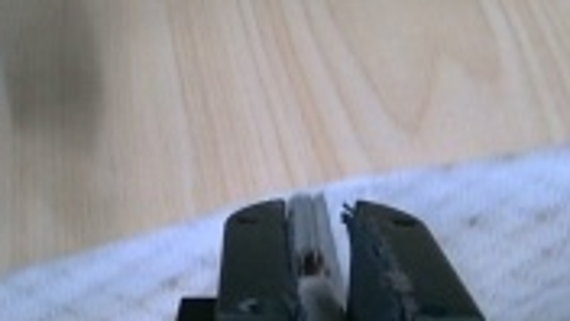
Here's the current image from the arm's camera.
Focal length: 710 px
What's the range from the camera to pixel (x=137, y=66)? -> 6.5 inches
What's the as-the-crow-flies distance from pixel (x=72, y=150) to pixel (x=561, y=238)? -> 4.0 inches
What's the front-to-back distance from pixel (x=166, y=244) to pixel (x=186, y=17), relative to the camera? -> 1.4 inches
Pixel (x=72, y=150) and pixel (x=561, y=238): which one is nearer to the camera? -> pixel (x=561, y=238)
